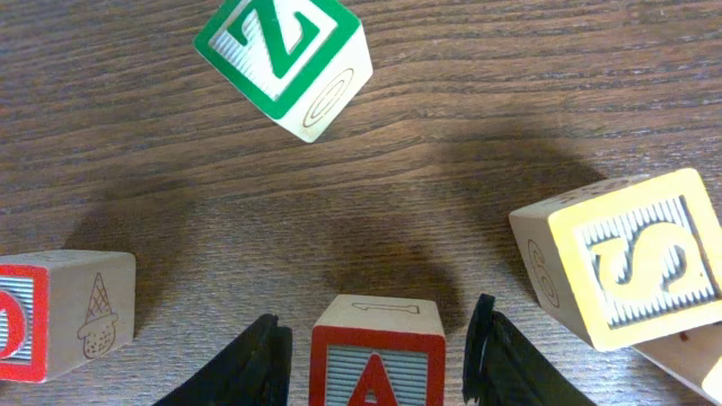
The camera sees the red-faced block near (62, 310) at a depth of 98mm.
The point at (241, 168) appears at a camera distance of 121mm.
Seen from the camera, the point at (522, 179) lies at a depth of 109mm.
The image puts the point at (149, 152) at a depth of 126mm.
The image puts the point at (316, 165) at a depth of 118mm.
